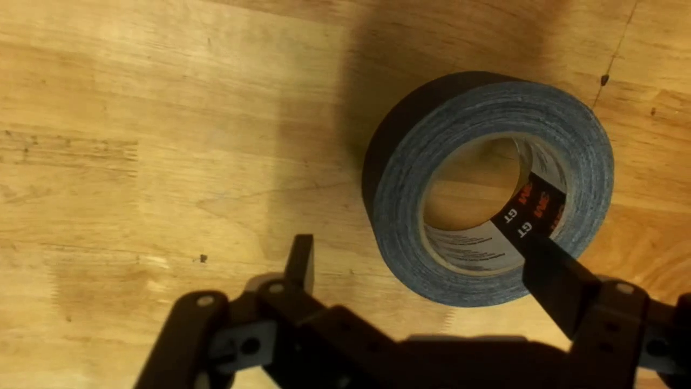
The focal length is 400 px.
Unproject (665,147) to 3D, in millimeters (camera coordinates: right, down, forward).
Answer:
(207, -32, 258)

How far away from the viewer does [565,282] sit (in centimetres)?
13.2

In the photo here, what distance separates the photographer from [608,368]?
0.077 metres

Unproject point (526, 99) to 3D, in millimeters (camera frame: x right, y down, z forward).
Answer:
(84, -45, 185)

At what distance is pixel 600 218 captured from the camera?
0.216 m

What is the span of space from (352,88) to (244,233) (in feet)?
0.373

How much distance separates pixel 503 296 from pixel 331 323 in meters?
0.175

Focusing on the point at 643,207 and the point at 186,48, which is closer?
the point at 186,48

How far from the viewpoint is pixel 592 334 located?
89mm

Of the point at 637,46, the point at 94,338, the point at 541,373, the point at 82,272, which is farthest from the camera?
the point at 94,338

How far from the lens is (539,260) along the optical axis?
0.150 metres

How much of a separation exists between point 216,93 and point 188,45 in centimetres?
2.7

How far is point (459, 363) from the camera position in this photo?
88 mm

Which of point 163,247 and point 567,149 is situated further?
point 163,247

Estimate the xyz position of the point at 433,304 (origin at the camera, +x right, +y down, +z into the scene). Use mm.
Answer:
(65, 81, 296)

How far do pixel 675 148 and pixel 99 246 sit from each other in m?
0.376

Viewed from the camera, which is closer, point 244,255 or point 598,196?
point 598,196

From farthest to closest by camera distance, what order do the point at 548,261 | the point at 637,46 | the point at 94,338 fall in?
the point at 94,338, the point at 637,46, the point at 548,261

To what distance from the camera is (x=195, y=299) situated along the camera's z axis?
106 mm

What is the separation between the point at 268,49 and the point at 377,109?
69 millimetres

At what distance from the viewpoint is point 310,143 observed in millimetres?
235

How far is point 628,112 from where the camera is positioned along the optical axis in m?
0.245

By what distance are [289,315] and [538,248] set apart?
0.332 ft
